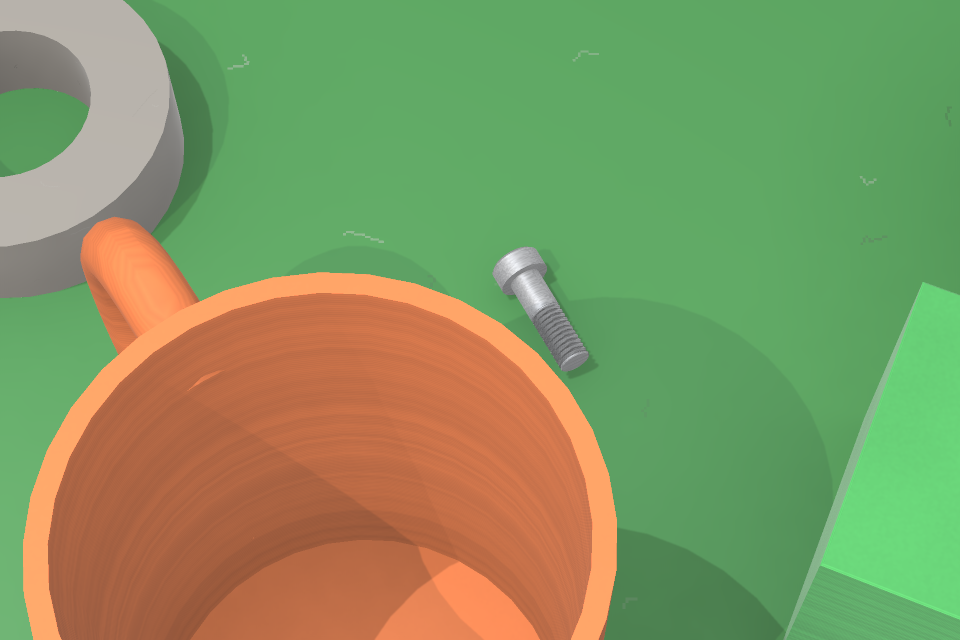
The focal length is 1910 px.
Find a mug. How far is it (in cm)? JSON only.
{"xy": [313, 469], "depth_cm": 29.7}
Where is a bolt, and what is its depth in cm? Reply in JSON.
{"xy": [540, 304], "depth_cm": 34.4}
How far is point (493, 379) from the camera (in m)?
0.25
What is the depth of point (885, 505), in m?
0.28
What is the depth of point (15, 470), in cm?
33.7
